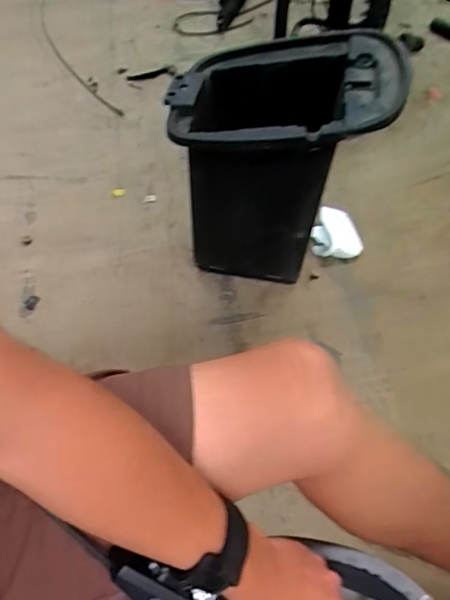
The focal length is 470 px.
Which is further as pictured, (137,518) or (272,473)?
(272,473)

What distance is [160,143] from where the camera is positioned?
1044 mm

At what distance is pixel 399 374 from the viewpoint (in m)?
0.74

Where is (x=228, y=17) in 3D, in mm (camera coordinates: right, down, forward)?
(11, -894, 1477)

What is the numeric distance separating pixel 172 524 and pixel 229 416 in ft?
0.33

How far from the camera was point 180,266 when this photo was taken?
0.86 metres

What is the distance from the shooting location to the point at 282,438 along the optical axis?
0.39 metres

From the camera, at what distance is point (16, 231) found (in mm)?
912

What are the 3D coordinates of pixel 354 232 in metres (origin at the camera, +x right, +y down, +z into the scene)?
(0.245, -0.127, 0.884)

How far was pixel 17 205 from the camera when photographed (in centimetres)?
96.3

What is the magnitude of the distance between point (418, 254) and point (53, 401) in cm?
77.6

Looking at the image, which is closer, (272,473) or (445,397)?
(272,473)

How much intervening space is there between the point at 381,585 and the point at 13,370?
1.254 ft

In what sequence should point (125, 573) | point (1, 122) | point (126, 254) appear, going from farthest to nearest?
1. point (1, 122)
2. point (126, 254)
3. point (125, 573)

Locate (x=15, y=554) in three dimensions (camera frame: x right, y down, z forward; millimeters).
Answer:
(-145, 177, 324)

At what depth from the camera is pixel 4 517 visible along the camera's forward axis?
321mm

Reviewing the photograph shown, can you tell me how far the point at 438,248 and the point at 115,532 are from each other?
0.79 metres

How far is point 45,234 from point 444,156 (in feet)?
2.89

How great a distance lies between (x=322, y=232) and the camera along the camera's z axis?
0.88 m

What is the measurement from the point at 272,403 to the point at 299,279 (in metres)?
0.47

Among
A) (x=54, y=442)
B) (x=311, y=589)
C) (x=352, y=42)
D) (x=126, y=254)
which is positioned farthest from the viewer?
(x=126, y=254)

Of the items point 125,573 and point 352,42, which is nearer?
point 125,573

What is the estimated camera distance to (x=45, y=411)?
25.9 centimetres
